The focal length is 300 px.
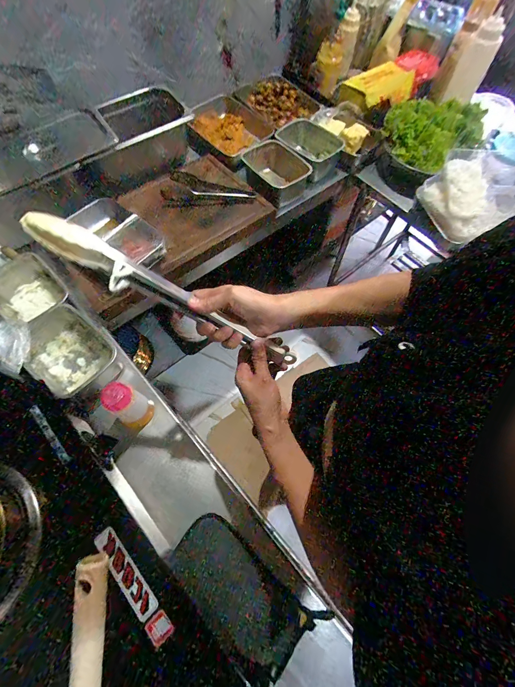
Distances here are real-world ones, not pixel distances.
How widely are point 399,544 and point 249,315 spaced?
16.19 inches

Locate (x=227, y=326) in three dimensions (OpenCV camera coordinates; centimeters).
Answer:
(-4.0, -2.3, 39.3)

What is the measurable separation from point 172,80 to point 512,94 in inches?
42.36

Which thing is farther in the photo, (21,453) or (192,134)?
(192,134)

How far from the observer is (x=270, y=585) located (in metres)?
0.484

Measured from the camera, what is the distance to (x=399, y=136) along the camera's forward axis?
2.602 feet

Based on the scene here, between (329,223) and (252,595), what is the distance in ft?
4.822

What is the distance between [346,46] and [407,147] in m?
0.611

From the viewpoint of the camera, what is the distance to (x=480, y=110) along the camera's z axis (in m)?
0.777

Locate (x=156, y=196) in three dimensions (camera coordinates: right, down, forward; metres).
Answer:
(-0.273, -0.397, 0.801)

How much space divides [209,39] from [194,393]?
1.058 metres

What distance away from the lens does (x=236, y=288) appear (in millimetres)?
370

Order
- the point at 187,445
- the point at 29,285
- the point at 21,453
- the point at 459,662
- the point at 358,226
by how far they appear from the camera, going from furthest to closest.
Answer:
the point at 358,226
the point at 29,285
the point at 187,445
the point at 21,453
the point at 459,662

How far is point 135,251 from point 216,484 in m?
0.533

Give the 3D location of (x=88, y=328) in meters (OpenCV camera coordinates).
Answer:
(-0.372, -0.034, 0.653)

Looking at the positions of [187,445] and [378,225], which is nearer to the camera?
[187,445]

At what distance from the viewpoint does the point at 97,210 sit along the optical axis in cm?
74.7

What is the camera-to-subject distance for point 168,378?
2.169 ft

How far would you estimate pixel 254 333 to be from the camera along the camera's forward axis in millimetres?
408

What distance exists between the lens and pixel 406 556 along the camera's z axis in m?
0.441

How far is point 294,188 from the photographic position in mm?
869

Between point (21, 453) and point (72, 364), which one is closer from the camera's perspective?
point (21, 453)

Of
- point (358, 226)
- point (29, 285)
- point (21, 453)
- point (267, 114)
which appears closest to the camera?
point (21, 453)
